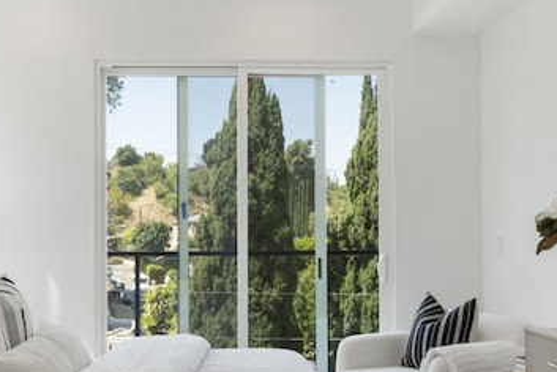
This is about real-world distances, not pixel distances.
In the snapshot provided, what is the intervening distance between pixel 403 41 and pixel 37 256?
8.67 feet

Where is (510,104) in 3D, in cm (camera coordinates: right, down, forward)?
(133, -46, 423)

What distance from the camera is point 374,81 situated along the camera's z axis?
15.3 ft

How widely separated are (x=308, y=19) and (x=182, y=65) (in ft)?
2.75

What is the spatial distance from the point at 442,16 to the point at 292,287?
1.85 meters

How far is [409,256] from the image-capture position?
453cm

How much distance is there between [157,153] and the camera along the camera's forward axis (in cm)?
452

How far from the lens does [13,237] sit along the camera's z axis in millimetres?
4268

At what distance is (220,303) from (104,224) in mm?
879

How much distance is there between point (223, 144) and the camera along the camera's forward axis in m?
4.55

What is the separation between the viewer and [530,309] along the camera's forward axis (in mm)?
3925

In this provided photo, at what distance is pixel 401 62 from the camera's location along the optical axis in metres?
4.61

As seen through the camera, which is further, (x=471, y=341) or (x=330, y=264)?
(x=330, y=264)

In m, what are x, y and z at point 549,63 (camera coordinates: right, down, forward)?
(1.37, -0.62, 3.77)

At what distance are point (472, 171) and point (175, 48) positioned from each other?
2.02 m

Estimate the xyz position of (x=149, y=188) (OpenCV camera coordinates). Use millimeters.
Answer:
(-824, 15, 4508)

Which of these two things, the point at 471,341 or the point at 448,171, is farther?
the point at 448,171

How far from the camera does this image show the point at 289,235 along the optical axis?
455cm

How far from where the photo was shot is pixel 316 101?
183 inches

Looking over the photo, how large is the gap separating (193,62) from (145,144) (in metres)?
0.59
